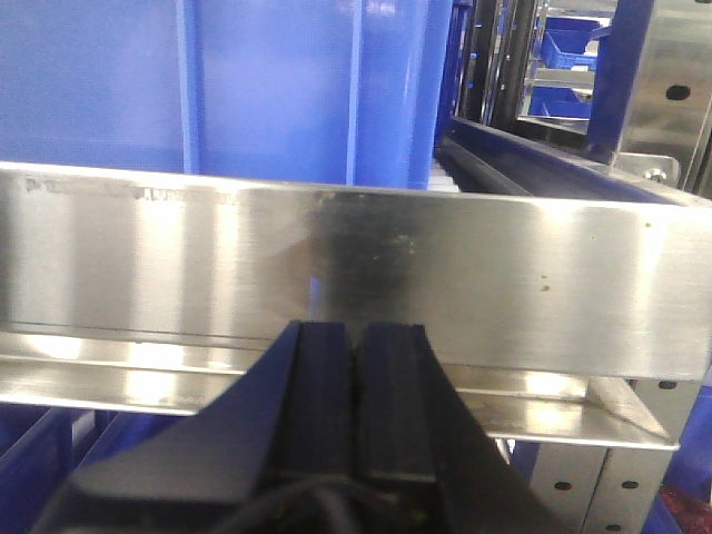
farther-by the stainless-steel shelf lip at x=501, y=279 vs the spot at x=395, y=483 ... 0.141 m
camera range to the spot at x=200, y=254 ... 0.213 m
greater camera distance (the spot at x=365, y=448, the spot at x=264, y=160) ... The spot at x=264, y=160
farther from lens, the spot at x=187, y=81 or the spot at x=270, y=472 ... The spot at x=187, y=81
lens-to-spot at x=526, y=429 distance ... 0.224 m
